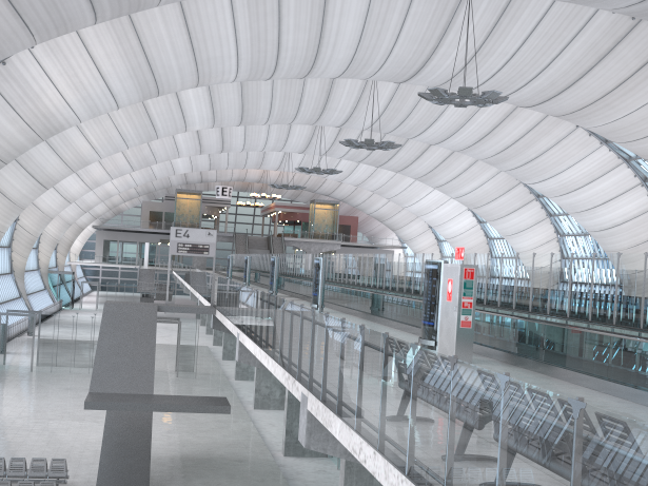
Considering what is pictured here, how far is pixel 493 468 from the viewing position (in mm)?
5557

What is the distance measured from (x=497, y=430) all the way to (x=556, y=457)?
2.72 ft

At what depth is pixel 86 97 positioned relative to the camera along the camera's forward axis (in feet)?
146

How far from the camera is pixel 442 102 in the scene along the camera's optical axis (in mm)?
42078

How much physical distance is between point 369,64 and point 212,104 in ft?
56.8

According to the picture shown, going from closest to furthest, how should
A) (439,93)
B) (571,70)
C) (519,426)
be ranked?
(519,426)
(439,93)
(571,70)

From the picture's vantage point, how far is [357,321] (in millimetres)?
28382

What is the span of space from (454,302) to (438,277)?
1.50m

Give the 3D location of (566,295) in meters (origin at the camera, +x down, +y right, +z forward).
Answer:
(1.08, 4.96, 19.02)

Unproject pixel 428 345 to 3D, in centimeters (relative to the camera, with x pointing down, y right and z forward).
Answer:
(207, 211, 1883)

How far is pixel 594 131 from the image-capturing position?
54.5 m

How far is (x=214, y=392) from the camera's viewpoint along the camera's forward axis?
151 feet

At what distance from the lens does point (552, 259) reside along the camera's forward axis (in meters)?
19.8

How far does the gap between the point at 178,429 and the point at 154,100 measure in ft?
99.2

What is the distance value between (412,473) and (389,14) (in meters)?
38.4

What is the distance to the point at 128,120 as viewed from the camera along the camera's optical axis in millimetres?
61430

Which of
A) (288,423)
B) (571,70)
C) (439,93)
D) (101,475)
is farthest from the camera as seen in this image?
(571,70)

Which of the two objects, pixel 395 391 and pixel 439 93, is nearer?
pixel 395 391

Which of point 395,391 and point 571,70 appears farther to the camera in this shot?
point 571,70

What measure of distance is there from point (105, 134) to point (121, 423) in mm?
36444

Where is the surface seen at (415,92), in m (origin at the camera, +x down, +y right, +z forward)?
(-10.06, 6.14, 62.68)

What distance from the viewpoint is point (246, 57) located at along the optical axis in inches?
1795

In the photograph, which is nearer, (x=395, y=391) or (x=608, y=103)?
(x=395, y=391)
